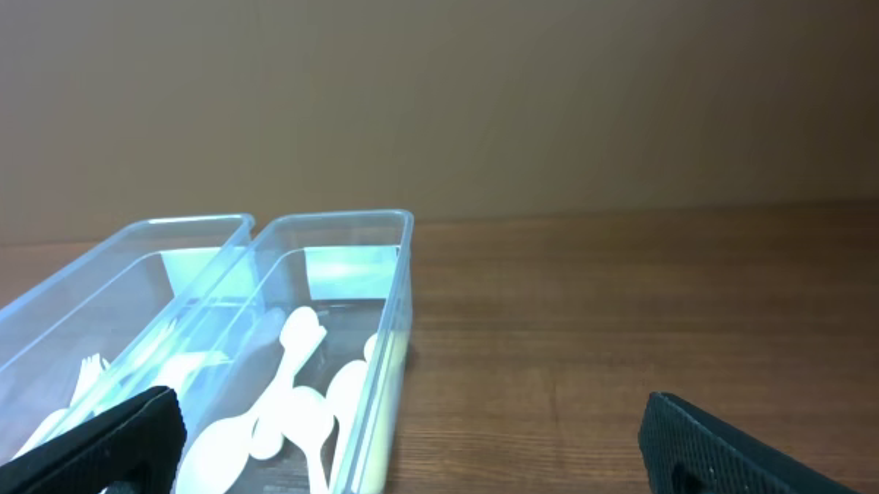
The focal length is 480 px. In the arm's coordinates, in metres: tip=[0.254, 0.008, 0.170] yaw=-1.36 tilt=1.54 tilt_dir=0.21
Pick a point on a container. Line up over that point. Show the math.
Container: pixel (95, 312)
Where the gripper would land: below the image
Offset right in the image ≈ -0.280 m
Offset up in the image ≈ 0.259 m
Image right, in the arm's axes = (cos(yaw), sin(yaw)) = (cos(-1.36), sin(-1.36)) = (0.209, -0.978)
Image up, in the arm's axes = (-sin(yaw), cos(yaw)) = (0.978, 0.209)
Move = offset right * image right + offset up * image up = -0.280 * (0.209, -0.978) + 0.259 * (0.978, 0.209) = (0.195, 0.328) m
New position = tip + move = (0.254, 0.008) + (0.195, 0.328) = (0.449, 0.336) m
Distance to move = sqrt(0.195^2 + 0.328^2) = 0.382 m
Lined up to begin with (within 0.02 m)? 0.382 >= 0.02, so no
